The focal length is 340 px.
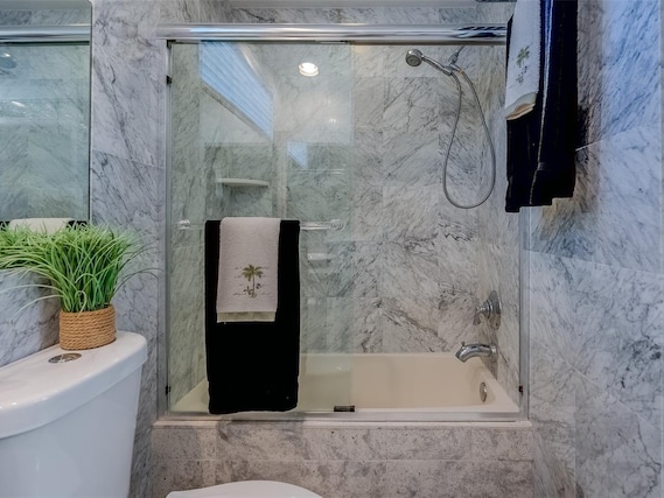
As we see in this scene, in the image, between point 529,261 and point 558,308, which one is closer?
point 558,308

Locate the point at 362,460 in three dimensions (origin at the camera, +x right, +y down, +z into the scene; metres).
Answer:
(0.11, 0.73, 1.16)

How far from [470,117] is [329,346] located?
1414 mm

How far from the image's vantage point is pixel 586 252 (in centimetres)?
87

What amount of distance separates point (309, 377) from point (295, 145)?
3.21 ft

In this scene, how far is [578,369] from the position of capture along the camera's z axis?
2.98 feet

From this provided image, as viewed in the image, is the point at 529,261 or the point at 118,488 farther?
the point at 529,261

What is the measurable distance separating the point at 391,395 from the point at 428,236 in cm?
89

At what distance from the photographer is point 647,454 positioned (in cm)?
66

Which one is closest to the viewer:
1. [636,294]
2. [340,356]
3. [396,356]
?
[636,294]

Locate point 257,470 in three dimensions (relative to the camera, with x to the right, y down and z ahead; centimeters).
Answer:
(-26, 77, 119)

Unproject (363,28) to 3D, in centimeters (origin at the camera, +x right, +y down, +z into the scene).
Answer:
(12, -82, 125)

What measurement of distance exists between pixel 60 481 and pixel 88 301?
363 mm

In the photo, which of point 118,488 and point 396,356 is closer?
point 118,488

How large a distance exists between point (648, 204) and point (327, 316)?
109 cm

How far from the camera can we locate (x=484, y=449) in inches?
45.3

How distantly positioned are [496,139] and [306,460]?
1.57 metres

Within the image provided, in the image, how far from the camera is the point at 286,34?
1268 mm

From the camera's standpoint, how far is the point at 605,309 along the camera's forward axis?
0.80 m

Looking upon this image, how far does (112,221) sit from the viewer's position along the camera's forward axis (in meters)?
1.09

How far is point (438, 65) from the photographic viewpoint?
5.12 ft

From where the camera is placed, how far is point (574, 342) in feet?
3.04

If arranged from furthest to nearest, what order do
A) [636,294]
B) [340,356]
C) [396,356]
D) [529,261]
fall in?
[396,356] → [340,356] → [529,261] → [636,294]
